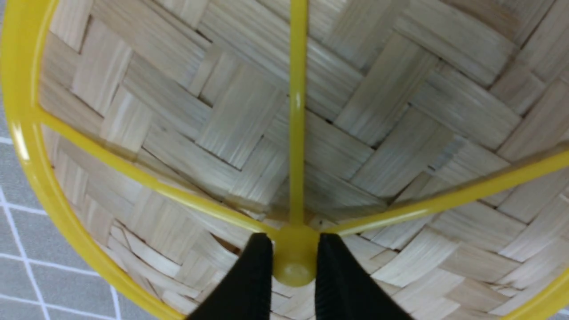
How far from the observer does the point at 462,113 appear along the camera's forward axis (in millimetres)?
106

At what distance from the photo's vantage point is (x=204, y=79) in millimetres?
114

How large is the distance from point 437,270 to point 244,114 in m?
0.08

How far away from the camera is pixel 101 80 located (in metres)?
0.12

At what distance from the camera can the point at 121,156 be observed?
0.14 m

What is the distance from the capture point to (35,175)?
0.15m

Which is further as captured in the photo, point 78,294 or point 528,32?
point 78,294

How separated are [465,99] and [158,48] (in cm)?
8.4

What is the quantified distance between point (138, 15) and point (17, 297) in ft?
0.71

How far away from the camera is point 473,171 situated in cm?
11.4

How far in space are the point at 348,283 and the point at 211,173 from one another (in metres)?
0.06

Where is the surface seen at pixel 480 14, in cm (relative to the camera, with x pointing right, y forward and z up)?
(4.4, 9.1, 3.4)

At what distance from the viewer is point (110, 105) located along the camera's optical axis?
126mm

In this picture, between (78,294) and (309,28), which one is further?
(78,294)

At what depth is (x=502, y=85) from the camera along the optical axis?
9.9 centimetres

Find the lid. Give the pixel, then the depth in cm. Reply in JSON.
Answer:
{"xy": [240, 115], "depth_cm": 11.8}

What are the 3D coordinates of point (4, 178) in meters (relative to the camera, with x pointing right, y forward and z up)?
(-0.125, 0.178, -0.006)

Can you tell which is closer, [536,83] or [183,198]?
[536,83]
